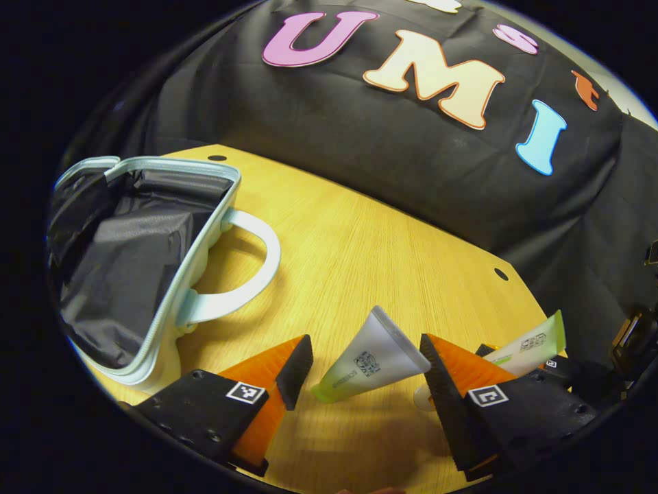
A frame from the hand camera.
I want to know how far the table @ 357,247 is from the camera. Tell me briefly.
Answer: From where the picture was taken, the table @ 357,247 is about 33.8 cm away.
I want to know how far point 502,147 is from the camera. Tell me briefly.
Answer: From where the picture was taken, point 502,147 is about 37.6 cm away.
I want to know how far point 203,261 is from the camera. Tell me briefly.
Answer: From where the picture was taken, point 203,261 is about 18.0 cm away.
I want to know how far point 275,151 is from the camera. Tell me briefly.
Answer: From where the picture was taken, point 275,151 is about 55.8 cm away.
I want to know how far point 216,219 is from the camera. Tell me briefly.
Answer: From where the picture was taken, point 216,219 is about 17.9 cm away.
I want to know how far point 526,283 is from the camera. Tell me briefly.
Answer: From where the picture was taken, point 526,283 is about 54.9 cm away.
